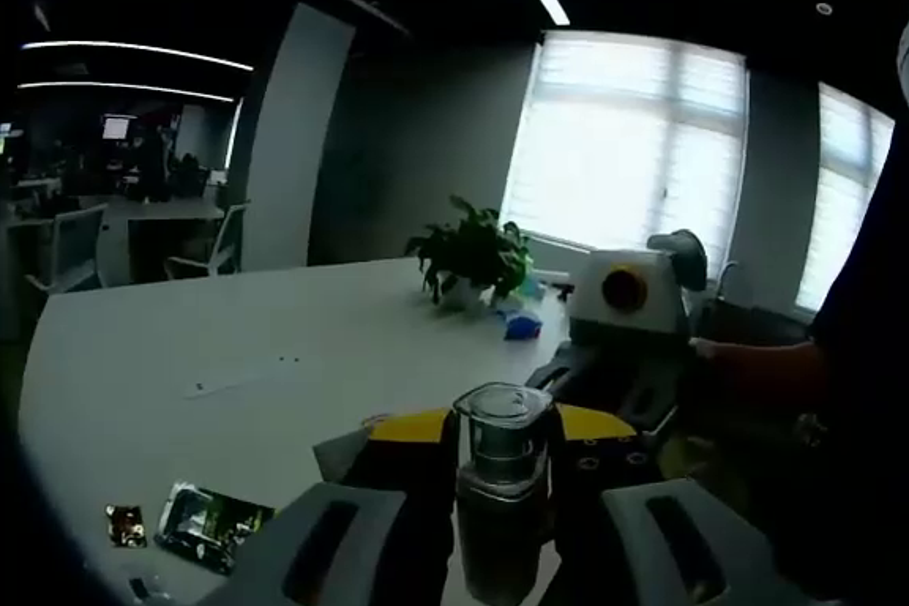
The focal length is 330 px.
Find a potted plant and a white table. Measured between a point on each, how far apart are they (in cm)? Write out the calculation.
Potted plant: at (466, 256), depth: about 103.2 cm
White table: at (229, 335), depth: about 54.7 cm
Offset in the image plane: about 53.0 cm
Depth offset = 103.2 - 54.7 = 48.5 cm
Straight-line distance = sqrt(offset in the image plane^2 + depth offset^2) = sqrt(53.0^2 + 48.5^2) = 71.8 cm
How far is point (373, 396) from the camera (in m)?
0.537
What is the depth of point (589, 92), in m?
2.323
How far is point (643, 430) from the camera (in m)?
0.129
